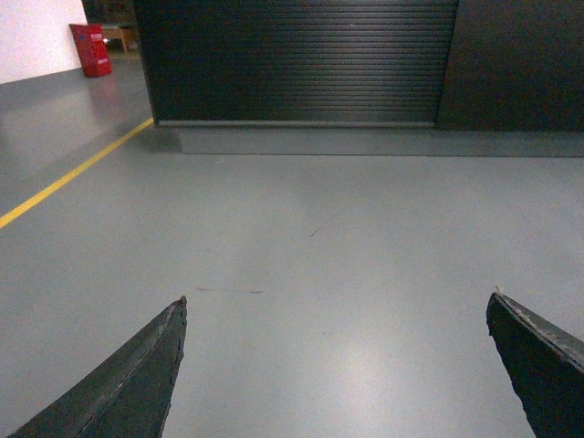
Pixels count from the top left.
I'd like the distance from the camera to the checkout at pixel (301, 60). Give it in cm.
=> 166.8 cm
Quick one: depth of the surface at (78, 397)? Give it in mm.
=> 67 mm
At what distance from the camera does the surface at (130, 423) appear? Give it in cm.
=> 7.2 cm
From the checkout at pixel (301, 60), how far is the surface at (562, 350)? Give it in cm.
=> 177.6 cm
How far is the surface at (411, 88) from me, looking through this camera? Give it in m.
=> 1.644 m
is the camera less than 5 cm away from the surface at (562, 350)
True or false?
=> false
